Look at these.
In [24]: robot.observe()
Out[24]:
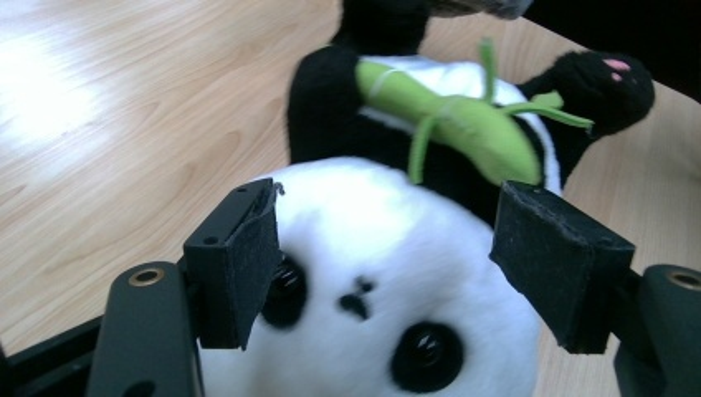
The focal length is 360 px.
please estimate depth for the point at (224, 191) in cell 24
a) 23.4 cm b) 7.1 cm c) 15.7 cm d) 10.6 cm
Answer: a)
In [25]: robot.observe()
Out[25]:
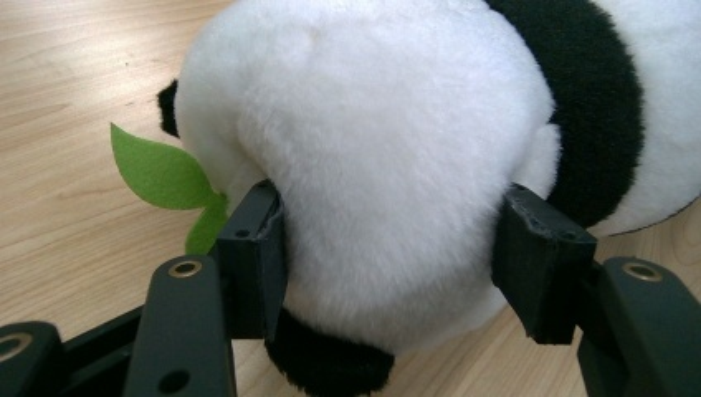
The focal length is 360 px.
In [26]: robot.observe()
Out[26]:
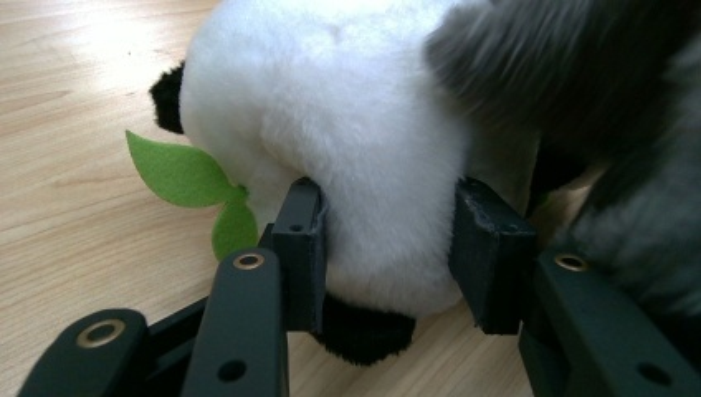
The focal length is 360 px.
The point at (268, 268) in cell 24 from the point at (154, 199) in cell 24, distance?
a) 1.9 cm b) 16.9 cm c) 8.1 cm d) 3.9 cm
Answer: b)
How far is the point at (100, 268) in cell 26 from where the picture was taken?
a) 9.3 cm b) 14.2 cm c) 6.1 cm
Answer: b)
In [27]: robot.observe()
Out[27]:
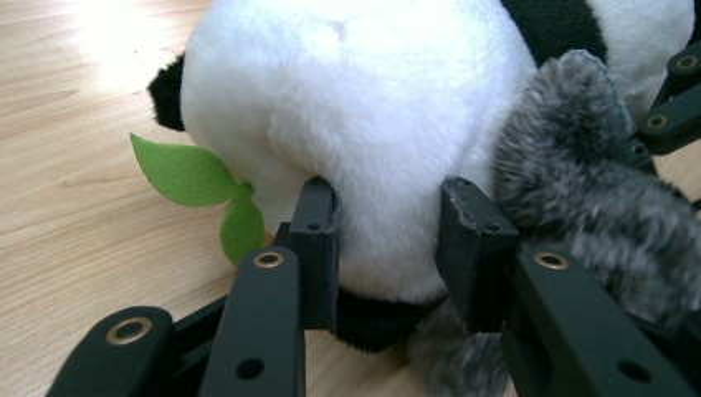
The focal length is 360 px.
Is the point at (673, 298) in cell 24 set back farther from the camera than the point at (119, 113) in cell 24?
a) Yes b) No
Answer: b)
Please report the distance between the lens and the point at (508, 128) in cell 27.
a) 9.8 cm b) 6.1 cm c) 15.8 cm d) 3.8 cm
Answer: a)
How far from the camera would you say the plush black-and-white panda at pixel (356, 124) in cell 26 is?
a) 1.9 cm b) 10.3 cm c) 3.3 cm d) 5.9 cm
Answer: b)
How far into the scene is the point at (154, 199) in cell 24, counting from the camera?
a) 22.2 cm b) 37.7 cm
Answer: a)
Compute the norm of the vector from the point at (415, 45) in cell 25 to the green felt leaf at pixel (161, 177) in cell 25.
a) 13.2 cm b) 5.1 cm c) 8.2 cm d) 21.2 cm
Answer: a)
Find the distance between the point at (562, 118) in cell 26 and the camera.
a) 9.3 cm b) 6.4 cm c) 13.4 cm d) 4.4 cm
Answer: a)
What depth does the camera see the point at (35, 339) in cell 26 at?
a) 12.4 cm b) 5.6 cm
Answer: a)
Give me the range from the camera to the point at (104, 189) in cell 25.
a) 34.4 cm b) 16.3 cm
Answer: b)
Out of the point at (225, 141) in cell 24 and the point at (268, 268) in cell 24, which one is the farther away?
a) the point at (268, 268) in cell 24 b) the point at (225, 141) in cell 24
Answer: b)
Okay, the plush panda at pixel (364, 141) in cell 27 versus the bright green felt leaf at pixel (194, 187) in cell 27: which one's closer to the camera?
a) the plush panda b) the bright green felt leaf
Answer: a)
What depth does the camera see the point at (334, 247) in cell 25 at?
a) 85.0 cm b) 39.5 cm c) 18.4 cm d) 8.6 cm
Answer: d)
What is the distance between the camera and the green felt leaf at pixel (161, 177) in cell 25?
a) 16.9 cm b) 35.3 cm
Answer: a)
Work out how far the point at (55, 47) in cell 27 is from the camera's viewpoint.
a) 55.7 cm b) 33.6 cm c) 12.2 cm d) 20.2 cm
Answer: d)
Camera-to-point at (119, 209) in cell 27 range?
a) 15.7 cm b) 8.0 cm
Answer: a)
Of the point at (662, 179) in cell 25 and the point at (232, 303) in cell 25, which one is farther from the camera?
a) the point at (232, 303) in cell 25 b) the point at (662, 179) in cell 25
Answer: b)
